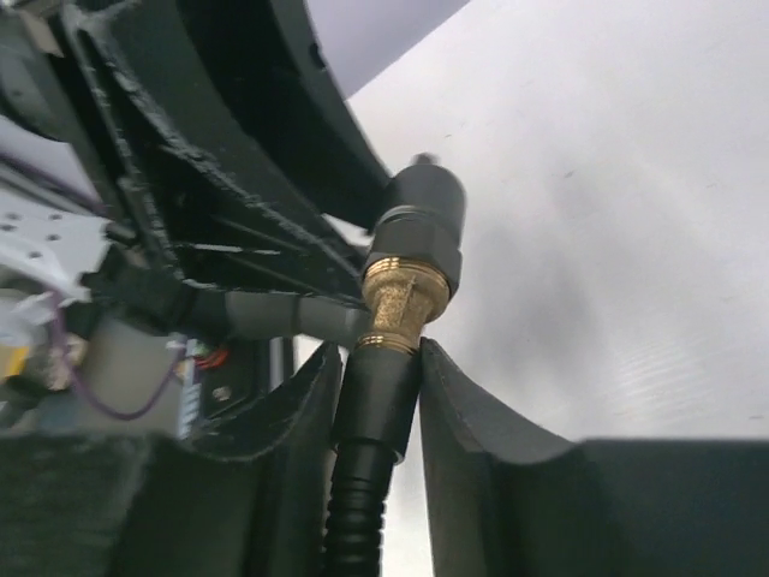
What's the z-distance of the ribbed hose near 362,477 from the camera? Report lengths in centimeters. 10.7 cm
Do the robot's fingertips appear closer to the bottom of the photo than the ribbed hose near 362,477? no
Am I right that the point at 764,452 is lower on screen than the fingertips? yes
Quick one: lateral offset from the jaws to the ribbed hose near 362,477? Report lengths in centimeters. left by 0.4 cm
